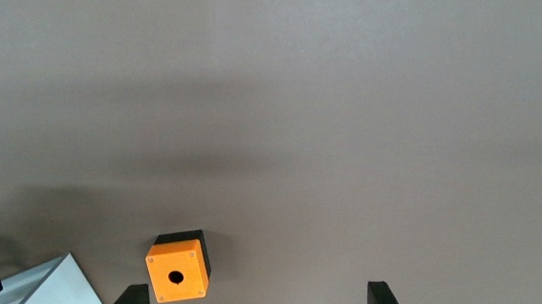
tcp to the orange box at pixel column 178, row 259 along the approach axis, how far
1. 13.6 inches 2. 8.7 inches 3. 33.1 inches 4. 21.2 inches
1. 13.6 inches
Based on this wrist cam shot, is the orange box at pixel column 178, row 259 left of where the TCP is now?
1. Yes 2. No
1. Yes
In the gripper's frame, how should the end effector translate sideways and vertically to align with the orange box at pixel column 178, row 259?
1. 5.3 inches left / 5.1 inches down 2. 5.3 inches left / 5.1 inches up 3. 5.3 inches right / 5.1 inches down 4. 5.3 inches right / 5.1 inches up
1. 5.3 inches left / 5.1 inches down
